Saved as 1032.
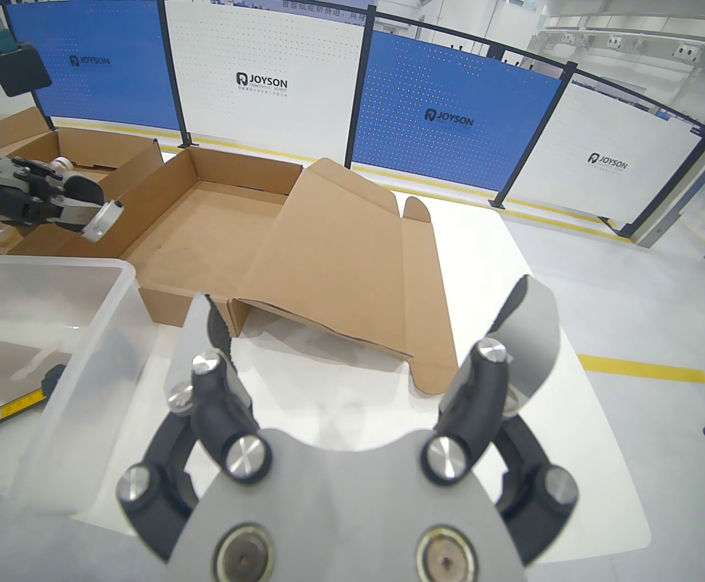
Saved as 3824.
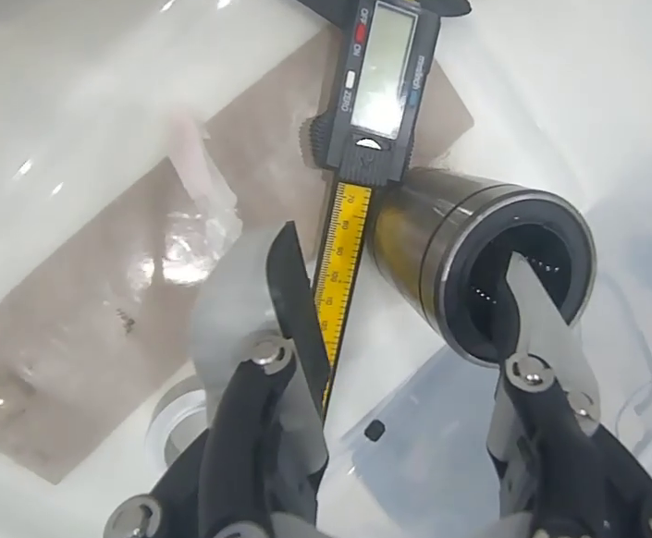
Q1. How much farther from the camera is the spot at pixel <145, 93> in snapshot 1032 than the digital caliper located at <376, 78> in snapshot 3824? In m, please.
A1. 2.0 metres

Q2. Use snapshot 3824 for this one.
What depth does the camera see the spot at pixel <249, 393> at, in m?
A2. Approx. 0.1 metres

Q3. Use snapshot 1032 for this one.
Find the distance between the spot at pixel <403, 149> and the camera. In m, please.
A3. Approx. 2.2 metres

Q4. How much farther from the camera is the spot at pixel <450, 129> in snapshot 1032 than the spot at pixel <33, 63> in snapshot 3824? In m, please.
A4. 1.9 metres

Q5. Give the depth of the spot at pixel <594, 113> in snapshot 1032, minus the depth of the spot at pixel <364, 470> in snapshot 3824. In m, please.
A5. 1.6 metres

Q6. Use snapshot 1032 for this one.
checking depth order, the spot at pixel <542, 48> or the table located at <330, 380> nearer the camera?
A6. The table located at <330, 380>

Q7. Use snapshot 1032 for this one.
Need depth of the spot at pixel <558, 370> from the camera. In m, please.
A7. Approx. 0.3 metres

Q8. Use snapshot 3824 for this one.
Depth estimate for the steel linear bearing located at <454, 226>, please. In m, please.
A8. Approx. 0.1 metres

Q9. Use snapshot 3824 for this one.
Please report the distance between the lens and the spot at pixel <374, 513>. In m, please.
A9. Approx. 0.2 metres

